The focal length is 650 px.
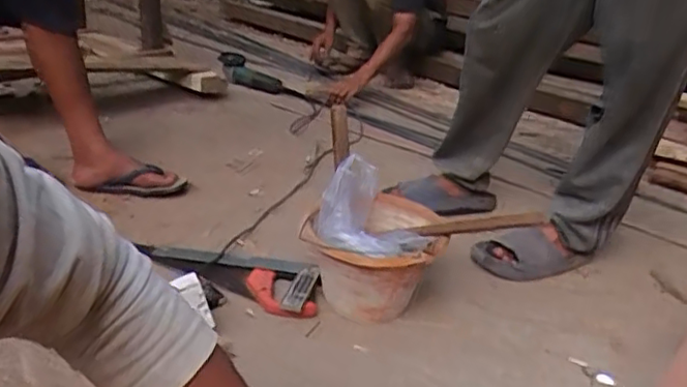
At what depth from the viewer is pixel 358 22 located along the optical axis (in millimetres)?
2397

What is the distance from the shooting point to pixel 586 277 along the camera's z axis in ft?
4.45

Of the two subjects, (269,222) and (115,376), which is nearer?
(115,376)

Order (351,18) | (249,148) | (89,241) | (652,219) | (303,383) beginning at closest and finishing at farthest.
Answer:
(89,241)
(303,383)
(652,219)
(249,148)
(351,18)

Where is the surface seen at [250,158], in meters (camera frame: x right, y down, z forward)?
(-0.261, -0.098, 1.835)

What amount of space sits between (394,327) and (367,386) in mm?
143

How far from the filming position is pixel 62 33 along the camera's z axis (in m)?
1.41

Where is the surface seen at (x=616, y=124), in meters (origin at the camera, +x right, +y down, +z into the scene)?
(0.540, -0.136, 1.310)

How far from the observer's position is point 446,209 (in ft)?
5.00

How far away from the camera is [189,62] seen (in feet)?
7.43

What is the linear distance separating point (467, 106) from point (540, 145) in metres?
0.77

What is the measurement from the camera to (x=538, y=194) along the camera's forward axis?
5.655ft

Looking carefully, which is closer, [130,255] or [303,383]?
[130,255]

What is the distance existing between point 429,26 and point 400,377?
165.3 cm

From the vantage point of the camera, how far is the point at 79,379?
3.157 feet

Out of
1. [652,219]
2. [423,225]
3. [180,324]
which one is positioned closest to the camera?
[180,324]

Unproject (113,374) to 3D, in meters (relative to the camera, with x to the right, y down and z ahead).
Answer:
(-0.147, 0.115, 0.413)

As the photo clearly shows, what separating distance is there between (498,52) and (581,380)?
1.993 feet

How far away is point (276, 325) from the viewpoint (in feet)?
3.74

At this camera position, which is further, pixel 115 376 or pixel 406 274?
pixel 406 274

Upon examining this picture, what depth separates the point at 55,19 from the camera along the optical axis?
139.0 centimetres

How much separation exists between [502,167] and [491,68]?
59.4 cm

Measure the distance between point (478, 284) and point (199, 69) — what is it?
4.304 feet
